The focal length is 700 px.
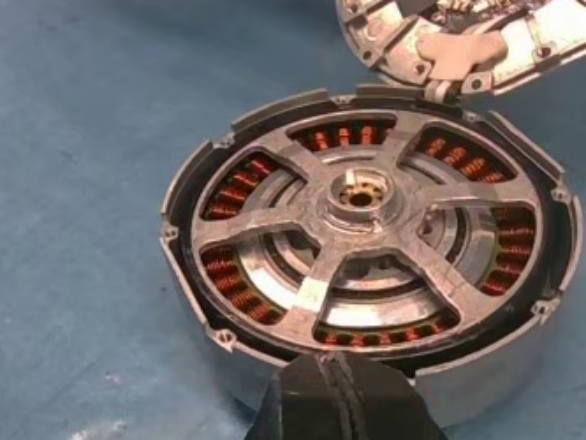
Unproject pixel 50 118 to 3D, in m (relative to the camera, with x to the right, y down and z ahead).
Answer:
(-0.091, -0.038, 0.261)

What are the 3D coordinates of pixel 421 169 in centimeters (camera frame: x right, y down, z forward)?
(3.2, -1.2, 17.9)

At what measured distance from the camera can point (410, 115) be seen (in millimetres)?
187

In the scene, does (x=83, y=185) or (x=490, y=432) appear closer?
(x=490, y=432)

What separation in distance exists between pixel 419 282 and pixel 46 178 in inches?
5.63

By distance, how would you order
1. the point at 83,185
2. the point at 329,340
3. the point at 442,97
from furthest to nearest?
the point at 83,185, the point at 442,97, the point at 329,340

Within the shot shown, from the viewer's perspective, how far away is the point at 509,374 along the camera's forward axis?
0.492ft

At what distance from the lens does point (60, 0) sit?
1.044ft

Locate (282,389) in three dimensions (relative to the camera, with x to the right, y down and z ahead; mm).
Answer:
(-1, 20, 82)

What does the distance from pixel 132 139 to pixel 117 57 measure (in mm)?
53

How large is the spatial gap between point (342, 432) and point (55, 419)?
0.405 feet

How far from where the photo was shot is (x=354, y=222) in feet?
0.535

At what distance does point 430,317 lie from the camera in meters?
0.150

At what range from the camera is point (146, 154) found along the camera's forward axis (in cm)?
24.2

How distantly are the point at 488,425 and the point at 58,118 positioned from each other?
7.35 inches

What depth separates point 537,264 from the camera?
0.151 meters

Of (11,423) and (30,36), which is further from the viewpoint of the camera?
(30,36)

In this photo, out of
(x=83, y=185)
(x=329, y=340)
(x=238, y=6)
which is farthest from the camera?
(x=238, y=6)

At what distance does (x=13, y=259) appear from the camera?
0.700ft

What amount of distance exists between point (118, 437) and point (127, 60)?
16.5cm

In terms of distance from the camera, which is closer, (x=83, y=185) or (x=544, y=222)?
(x=544, y=222)

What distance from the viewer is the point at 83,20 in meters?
0.306
